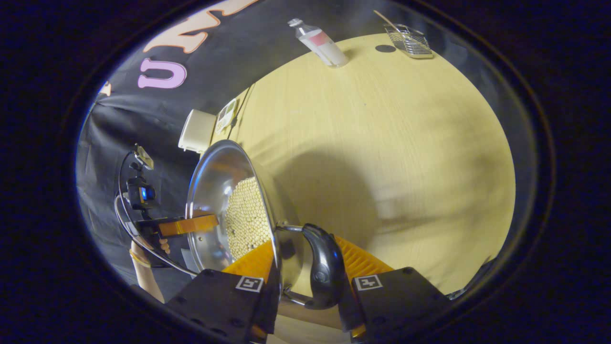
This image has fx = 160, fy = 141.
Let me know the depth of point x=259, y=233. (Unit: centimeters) Looks like 19.6cm.
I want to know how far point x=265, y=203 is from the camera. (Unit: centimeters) Maybe 10.6cm.
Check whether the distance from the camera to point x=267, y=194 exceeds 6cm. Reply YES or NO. YES
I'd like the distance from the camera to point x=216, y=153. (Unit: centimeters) I'd say 19.9cm.
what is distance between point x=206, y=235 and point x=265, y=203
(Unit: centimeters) Straight line: 23.6cm.
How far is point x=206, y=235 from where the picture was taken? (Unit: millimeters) Maybe 233mm.
